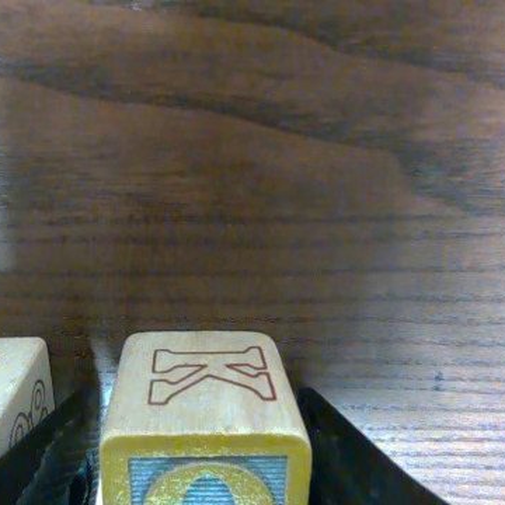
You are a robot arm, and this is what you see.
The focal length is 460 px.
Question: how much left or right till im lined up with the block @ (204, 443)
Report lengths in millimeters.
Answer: About 3 mm right.

